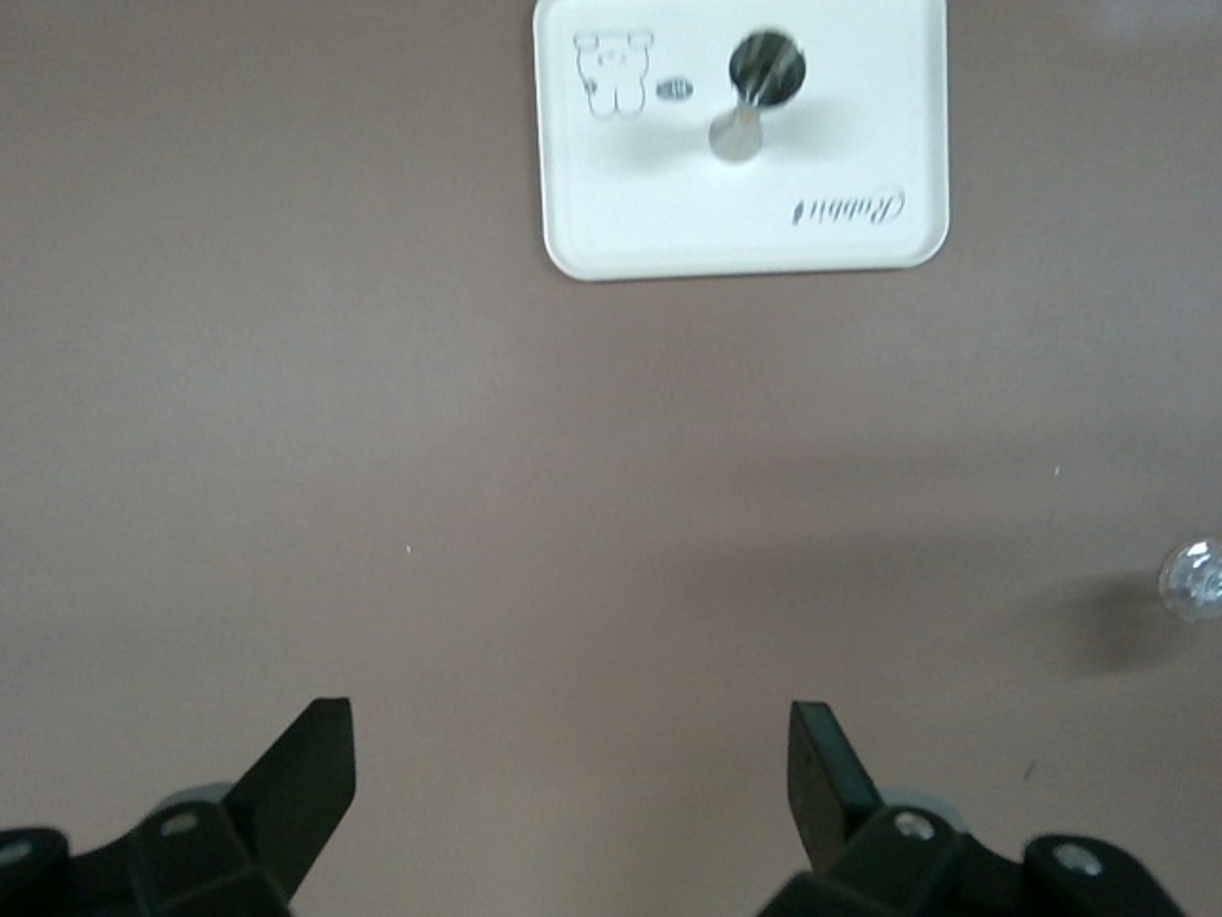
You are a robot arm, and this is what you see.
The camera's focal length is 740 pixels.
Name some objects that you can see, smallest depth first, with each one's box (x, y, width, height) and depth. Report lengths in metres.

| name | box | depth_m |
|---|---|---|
| shiny metal knob | [708, 31, 98, 131] | 0.446 |
| white rectangular tray | [535, 0, 414, 281] | 0.564 |

